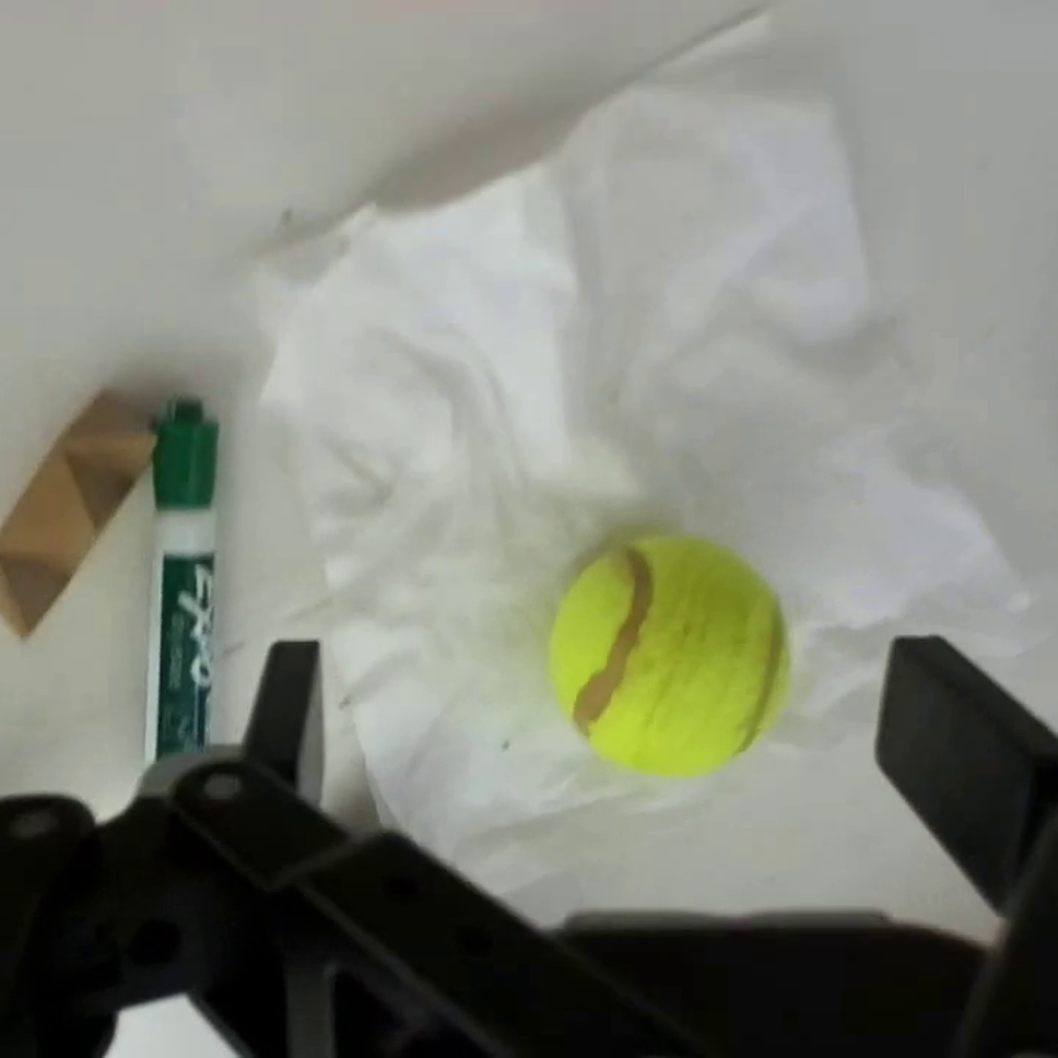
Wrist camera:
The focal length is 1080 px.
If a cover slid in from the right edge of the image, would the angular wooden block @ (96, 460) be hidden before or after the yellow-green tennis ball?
after
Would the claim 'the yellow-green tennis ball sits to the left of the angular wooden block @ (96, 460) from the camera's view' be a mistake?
yes
